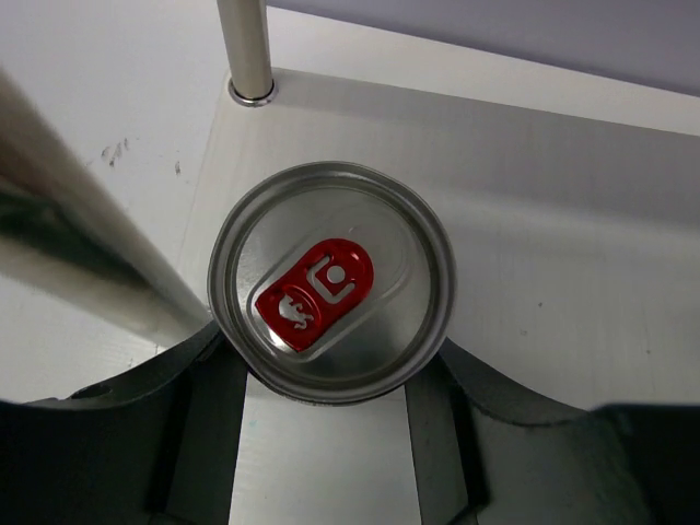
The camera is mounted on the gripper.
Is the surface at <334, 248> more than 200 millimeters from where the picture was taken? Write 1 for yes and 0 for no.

0

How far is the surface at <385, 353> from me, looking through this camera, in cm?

8.5

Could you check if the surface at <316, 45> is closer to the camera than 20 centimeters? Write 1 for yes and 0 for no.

0

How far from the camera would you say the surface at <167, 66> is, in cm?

34.7

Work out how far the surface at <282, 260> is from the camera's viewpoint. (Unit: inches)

3.4

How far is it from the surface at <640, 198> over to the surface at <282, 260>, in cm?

27.9

